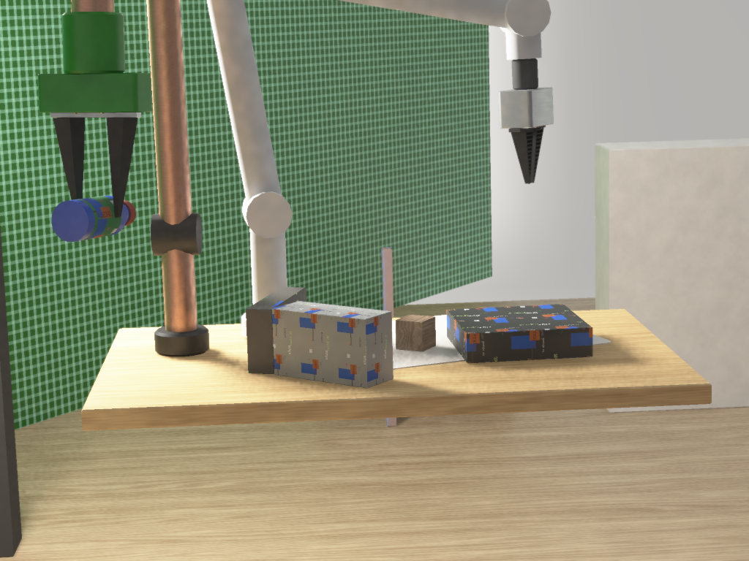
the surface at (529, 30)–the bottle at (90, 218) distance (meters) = 0.93
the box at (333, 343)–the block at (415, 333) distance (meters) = 0.22
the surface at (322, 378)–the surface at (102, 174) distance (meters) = 3.34
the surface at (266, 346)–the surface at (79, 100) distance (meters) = 0.57
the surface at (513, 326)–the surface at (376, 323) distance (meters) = 0.25
